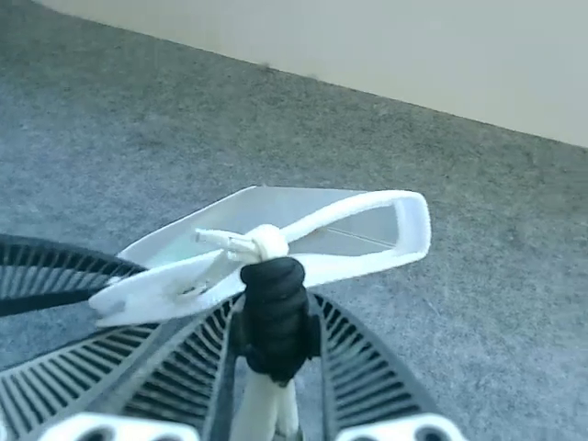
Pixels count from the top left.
Prompt: Which sits further from the lens, the black knob seen at (273, 308) or the spot at (130, 145)?
Response: The spot at (130, 145).

Prompt: Looking at this photo, is the pale wall seen at (413, 47) or the spot at (53, 188) farther from where the picture was taken?
Response: The pale wall seen at (413, 47).

Prompt: Depth of the spot at (528, 99) from the viewer?
Response: 43.1 centimetres.

Prompt: Work out how far the spot at (402, 154) is from the camera's viewpoint.
Response: 41.7 centimetres.

